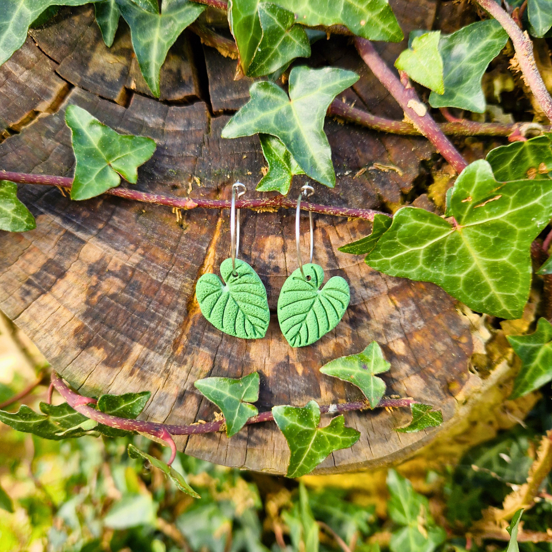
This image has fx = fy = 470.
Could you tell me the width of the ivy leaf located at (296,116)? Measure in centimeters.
4.1 cm
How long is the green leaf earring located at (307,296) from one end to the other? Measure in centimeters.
Roughly 4.7 cm.
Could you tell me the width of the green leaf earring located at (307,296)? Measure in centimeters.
The green leaf earring located at (307,296): about 2.1 cm.
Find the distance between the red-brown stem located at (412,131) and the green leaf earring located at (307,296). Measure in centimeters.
Looks like 6.1 cm.
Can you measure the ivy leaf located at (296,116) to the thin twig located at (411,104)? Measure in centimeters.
The distance is about 3.5 cm.
